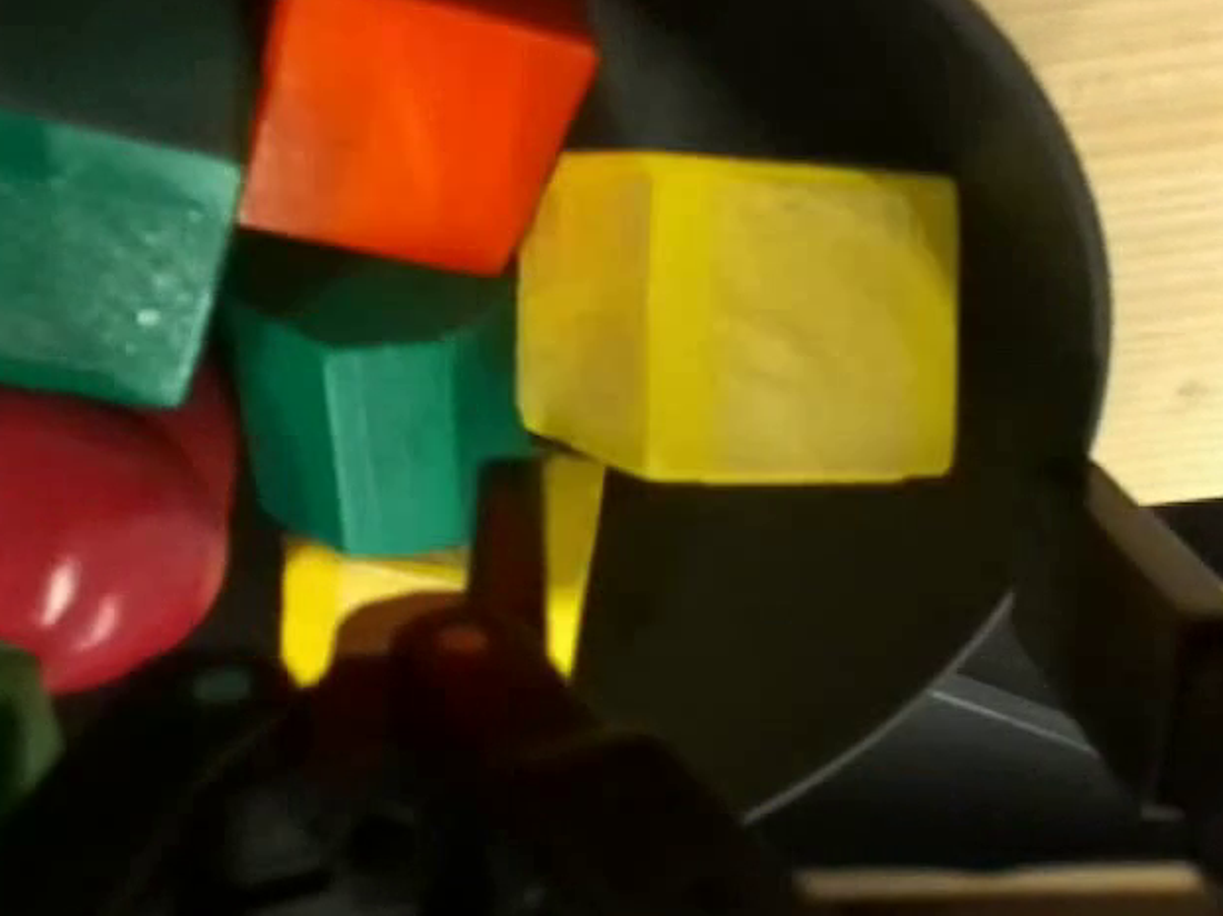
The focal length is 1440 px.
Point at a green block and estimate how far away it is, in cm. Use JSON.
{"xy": [375, 341], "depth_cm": 17.5}
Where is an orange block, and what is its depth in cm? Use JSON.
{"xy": [426, 42], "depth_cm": 14.8}
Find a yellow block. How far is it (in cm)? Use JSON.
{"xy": [733, 282], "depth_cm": 15.4}
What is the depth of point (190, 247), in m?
0.156
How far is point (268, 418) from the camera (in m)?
0.188
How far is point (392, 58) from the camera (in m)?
0.149
